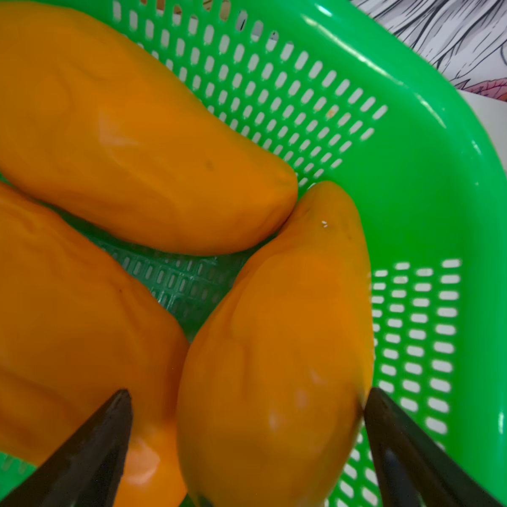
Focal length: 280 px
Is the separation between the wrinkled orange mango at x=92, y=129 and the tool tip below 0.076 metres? No
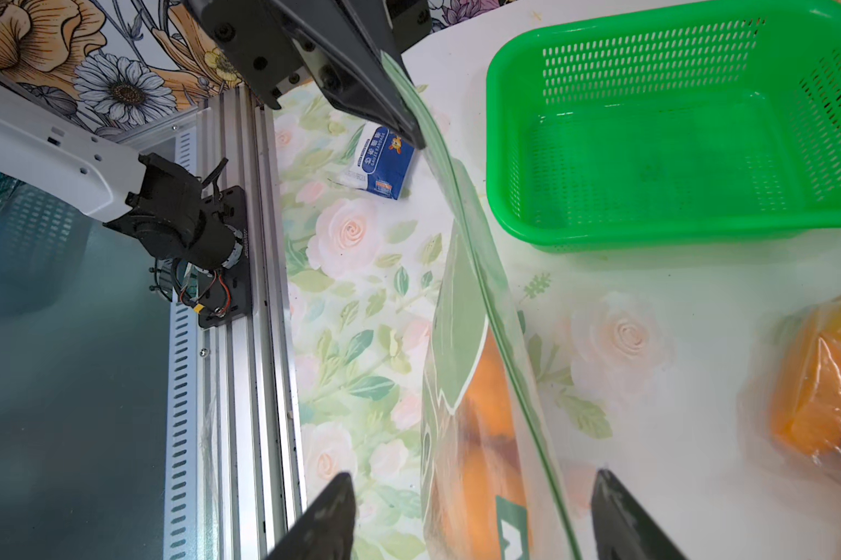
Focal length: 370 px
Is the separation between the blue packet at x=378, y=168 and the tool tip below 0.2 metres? No
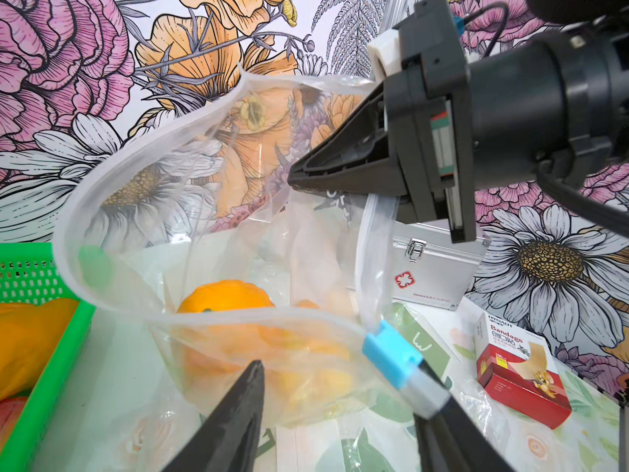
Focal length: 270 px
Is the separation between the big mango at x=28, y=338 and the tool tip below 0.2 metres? No
